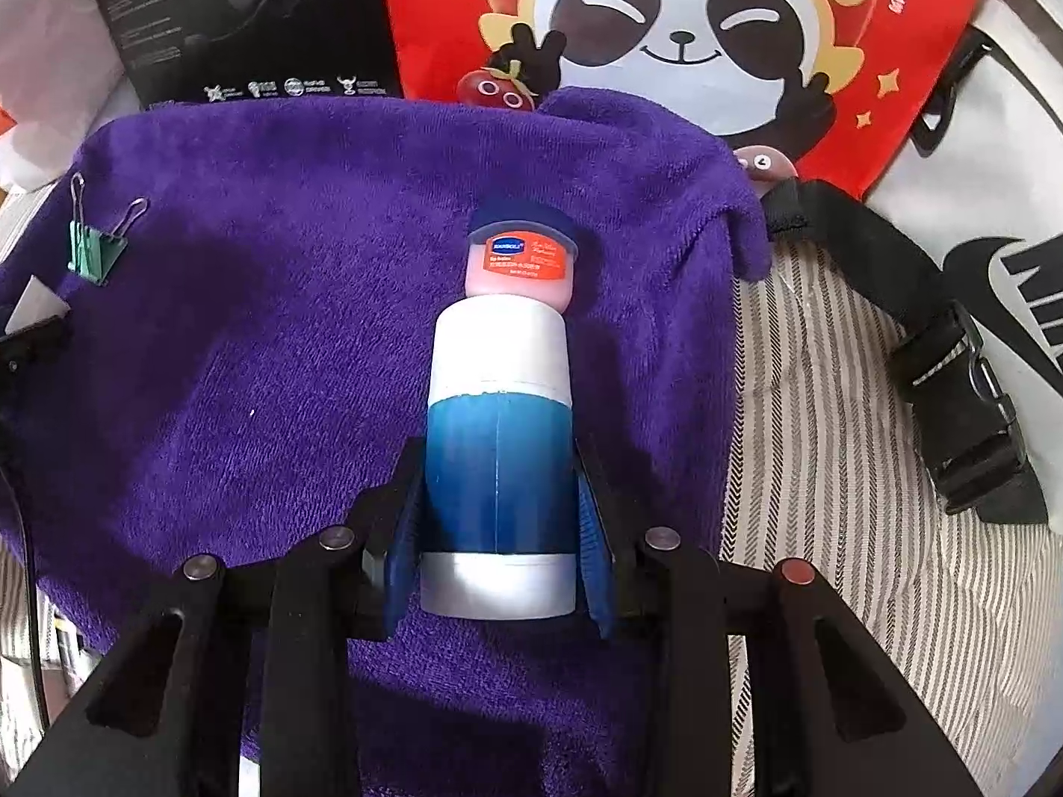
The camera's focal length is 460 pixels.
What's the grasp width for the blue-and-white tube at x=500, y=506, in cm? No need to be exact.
3 centimetres
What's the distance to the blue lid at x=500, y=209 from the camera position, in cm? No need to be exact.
15 centimetres
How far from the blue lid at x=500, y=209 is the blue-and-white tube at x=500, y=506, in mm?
97 millimetres
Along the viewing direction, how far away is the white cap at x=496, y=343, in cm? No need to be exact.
11 centimetres
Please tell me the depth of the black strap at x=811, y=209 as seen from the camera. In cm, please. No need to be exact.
15 centimetres
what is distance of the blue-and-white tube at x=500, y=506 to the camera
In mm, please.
88 millimetres
